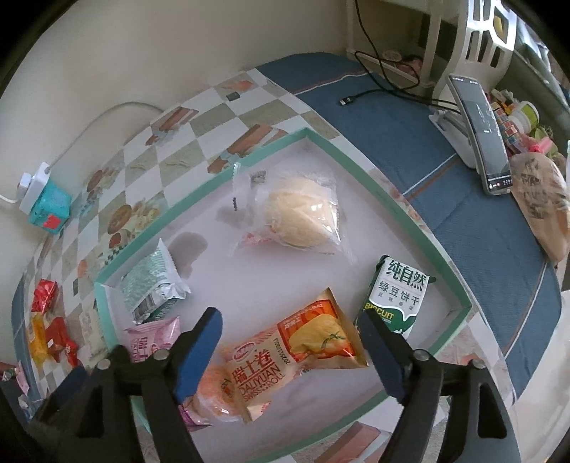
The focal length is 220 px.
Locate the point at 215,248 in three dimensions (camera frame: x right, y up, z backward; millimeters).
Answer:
(-67, 2, -193)

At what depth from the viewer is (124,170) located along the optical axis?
0.868ft

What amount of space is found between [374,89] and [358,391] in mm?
397

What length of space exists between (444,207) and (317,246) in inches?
5.89

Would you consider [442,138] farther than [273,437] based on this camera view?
Yes

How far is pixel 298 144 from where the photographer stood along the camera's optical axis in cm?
20.7

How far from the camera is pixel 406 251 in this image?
17.0 centimetres

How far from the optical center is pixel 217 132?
25.2 centimetres

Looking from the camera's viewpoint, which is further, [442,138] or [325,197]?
[442,138]

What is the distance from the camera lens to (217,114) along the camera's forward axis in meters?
0.27

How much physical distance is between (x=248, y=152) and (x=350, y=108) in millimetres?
153

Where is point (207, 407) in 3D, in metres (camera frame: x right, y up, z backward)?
(-0.052, -0.101, -0.109)

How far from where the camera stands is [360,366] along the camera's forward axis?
11.8cm

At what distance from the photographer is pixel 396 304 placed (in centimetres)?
13.6

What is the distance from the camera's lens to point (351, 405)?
0.14 metres

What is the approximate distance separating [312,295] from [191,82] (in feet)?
1.39

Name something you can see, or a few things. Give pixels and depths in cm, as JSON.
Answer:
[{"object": "orange swiss roll packet", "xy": [285, 360], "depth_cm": 11.7}]

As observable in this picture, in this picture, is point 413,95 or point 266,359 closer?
point 266,359
